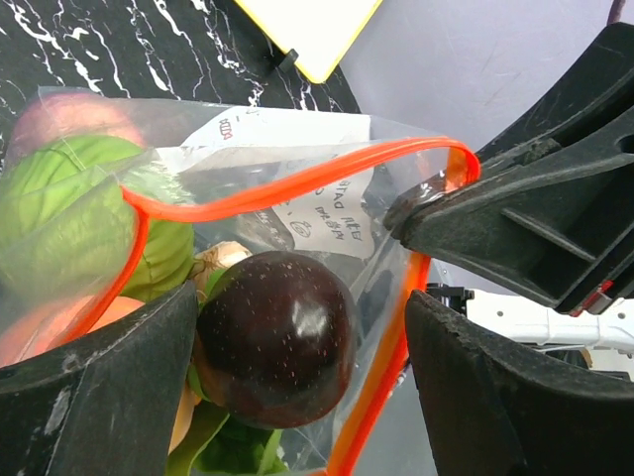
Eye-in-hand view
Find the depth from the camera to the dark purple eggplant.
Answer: ~132 mm
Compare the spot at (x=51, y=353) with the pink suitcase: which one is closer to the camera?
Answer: not in frame
